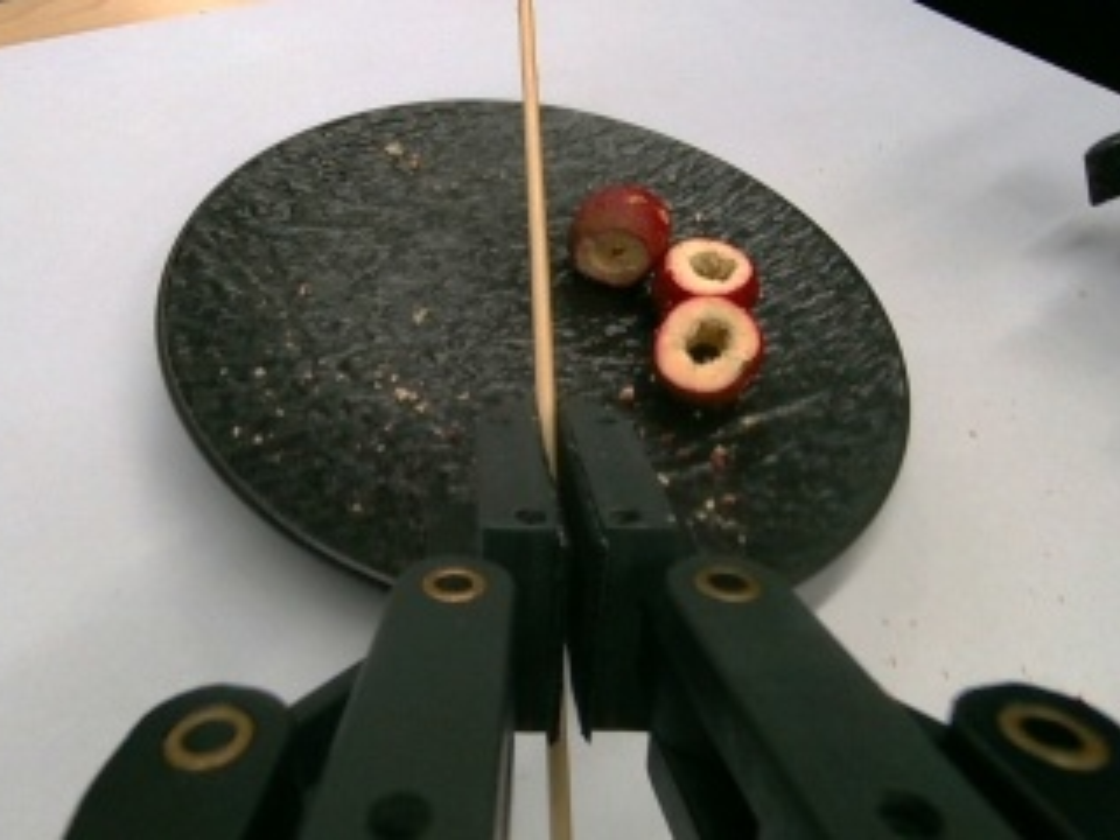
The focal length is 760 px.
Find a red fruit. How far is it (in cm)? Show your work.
Location: (621, 218)
Opposite edges: (572, 236), (670, 236)
Span in the image = 670 − 572 = 98 px
Physical span ≈ 2.9 cm
Depth = focal length × physical span / span in the image = 760 × 2.9 / 98 = 22.5 cm
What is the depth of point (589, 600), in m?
0.079
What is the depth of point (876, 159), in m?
0.334
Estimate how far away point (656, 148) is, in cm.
27.7
